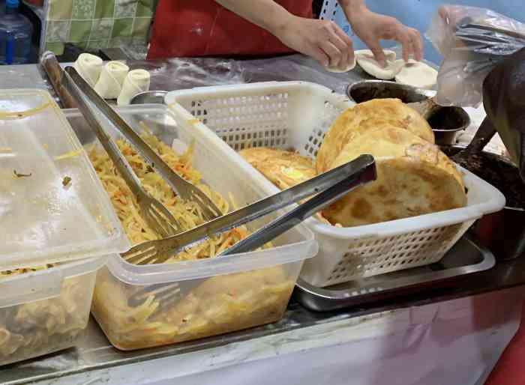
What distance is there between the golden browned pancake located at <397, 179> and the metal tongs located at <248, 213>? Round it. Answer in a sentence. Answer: The Euclidean distance from the golden browned pancake located at <397, 179> to the metal tongs located at <248, 213> measures 19 centimeters.
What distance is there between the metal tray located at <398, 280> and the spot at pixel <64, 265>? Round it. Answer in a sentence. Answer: The Euclidean distance from the metal tray located at <398, 280> to the spot at pixel <64, 265> measures 39 centimeters.
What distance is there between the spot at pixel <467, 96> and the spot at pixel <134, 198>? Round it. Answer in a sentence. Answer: The Euclidean distance from the spot at pixel <467, 96> to the spot at pixel <134, 198> measures 41 centimeters.
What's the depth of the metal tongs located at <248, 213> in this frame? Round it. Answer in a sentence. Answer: Relative to the camera, the metal tongs located at <248, 213> sits at a depth of 92 centimeters.
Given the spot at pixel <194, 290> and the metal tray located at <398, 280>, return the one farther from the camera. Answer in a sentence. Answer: Comparing the metal tray located at <398, 280> and the spot at pixel <194, 290>, the more distant object is the metal tray located at <398, 280>.
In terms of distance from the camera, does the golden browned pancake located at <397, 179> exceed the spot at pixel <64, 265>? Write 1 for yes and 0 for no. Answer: 1
